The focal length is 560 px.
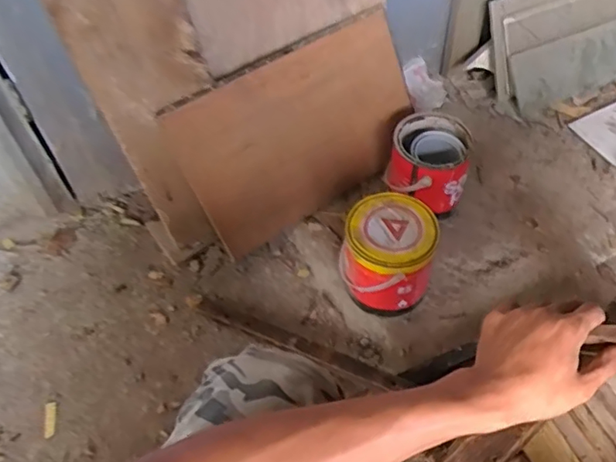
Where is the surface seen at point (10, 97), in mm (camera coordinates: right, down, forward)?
(-453, -205, 952)

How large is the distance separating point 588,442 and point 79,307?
2.909 feet

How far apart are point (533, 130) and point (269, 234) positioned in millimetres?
657

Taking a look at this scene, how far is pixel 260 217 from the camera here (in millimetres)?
1075

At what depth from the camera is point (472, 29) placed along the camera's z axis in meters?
1.256

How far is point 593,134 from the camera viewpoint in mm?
1226

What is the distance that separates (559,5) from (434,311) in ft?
2.602

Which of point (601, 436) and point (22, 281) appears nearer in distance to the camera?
point (601, 436)

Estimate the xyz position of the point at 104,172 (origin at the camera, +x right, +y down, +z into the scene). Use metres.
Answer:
(-0.371, -0.106, 1.111)

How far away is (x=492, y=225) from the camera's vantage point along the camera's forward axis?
1071 millimetres

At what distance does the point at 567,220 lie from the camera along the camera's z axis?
1075 mm

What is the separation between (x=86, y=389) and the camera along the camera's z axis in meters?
0.941

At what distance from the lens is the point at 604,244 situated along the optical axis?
1040 millimetres

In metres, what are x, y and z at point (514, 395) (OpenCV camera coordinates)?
(0.155, 0.123, 0.397)

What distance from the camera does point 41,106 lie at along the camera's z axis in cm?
96.8

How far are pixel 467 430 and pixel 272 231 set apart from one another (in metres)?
0.744

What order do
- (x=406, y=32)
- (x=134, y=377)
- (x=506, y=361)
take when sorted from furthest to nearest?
(x=406, y=32) → (x=134, y=377) → (x=506, y=361)

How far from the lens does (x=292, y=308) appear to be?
102.6 cm

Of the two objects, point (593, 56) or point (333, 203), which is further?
point (593, 56)

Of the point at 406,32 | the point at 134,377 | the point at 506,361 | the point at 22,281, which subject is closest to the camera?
the point at 506,361

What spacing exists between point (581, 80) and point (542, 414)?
3.739ft

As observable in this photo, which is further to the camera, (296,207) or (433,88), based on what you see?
(433,88)

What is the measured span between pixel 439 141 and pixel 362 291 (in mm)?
335
